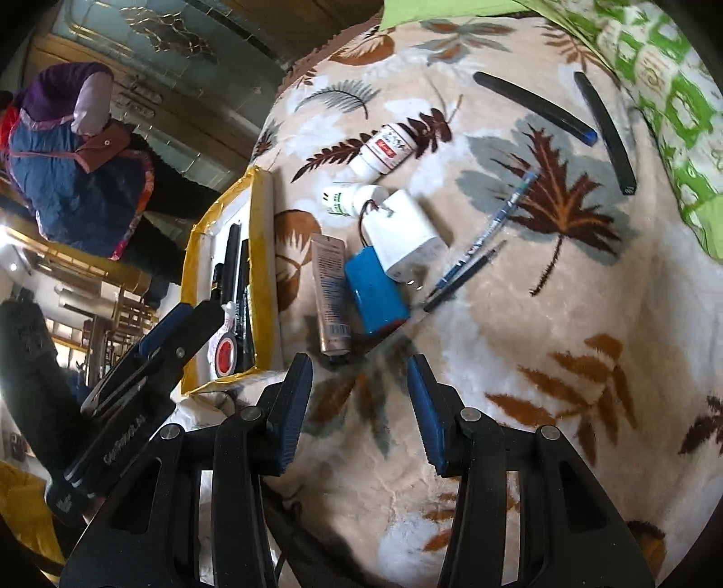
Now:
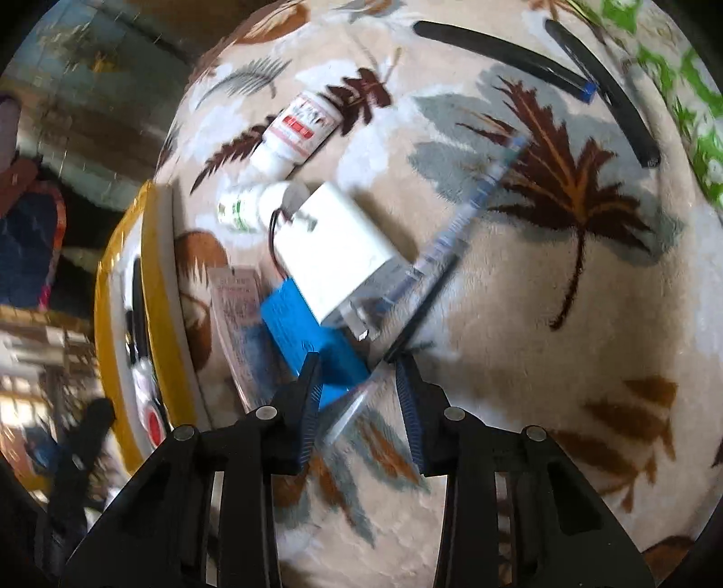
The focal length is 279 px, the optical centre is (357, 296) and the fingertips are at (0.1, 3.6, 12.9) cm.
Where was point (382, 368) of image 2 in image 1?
[419, 311]
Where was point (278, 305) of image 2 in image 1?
[358, 264]
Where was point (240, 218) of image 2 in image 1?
[339, 204]
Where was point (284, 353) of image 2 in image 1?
[356, 298]
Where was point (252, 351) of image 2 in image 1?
[334, 295]
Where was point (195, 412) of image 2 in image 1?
[273, 342]
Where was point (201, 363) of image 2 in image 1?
[285, 306]
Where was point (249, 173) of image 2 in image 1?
[346, 175]
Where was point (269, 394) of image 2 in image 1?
[340, 325]
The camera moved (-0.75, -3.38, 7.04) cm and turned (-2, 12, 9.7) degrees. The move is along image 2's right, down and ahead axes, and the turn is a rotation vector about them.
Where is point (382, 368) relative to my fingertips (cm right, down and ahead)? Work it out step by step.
Match in image 1: (419, 311)
Lens distortion: small
Without the rotation = (419, 311) rotated by (2, -12, -9.7) degrees = (361, 295)
Parallax in y = 295 - 368 = -73 px
Pixels from centre = 295 - 296 = -1 px
Depth = (focal length × move down - pixels from centre × move ahead) / parallax = (279 × (-3.38) - (-1) × 7.04) / (-73) = (-943.02 - (-7.04)) / (-73) = -935.98 / (-73) = 12.8 cm
Right of the camera = (x - centre x) × depth / focal length = (382 - 357) × 12.8 / 279 = 1.1 cm
Down from the camera = (y - centre y) × depth / focal length = (368 - 296) × 12.8 / 279 = 3.3 cm
From the fingertips = (right, down, depth) - fingertips = (1.1, 3.3, 12.8) - (0.1, 3.6, 12.9) = (1.0, -0.3, -0.1) cm
If I closed now, would that point be between the fingertips? yes
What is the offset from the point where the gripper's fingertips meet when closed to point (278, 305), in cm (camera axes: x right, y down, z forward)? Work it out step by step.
Match in image 1: (358, 264)
Lens distortion: small
Without the rotation = (358, 264) rotated by (2, -12, -9.7) degrees = (292, 259)
Parallax in y = 259 - 305 = -46 px
Pixels from centre = 259 - 296 = -37 px
Depth = (focal length × move down - pixels from centre × move ahead) / parallax = (279 × (-3.38) - (-37) × 7.04) / (-46) = (-943.02 - (-260.48)) / (-46) = -682.54 / (-46) = 14.8 cm
Right of the camera = (x - centre x) × depth / focal length = (278 - 357) × 14.8 / 279 = -4.2 cm
Down from the camera = (y - centre y) × depth / focal length = (305 - 296) × 14.8 / 279 = 0.5 cm
From the fingertips = (right, down, depth) - fingertips = (-4.2, 0.5, 14.8) - (0.1, 3.6, 12.9) = (-4.3, -3.1, 1.9) cm
If I closed now, would that point be between the fingertips? no
